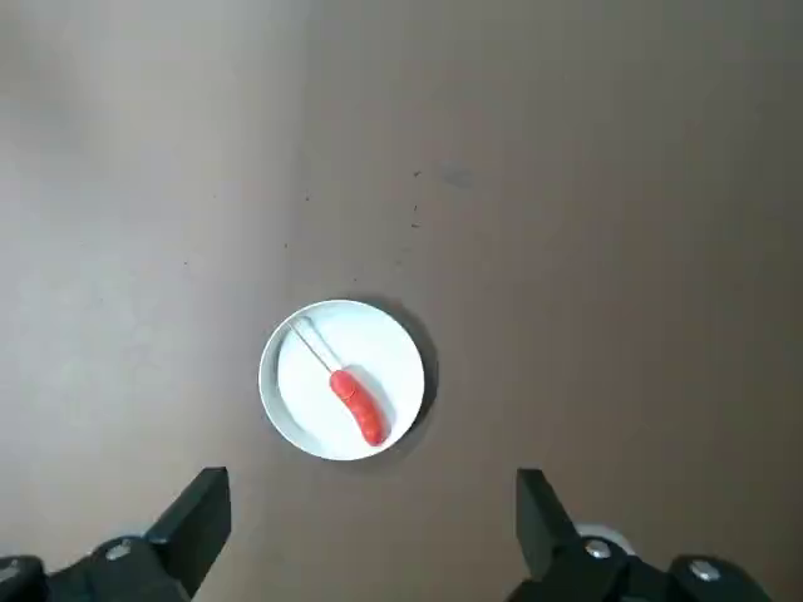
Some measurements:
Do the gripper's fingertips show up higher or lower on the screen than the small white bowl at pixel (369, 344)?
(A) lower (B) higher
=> A
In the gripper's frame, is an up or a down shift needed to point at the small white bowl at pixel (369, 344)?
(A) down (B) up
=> A
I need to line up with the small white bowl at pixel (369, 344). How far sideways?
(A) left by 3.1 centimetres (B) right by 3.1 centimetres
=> A
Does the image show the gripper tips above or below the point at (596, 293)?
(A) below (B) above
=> A
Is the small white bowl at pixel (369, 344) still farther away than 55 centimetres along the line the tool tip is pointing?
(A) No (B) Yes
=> A
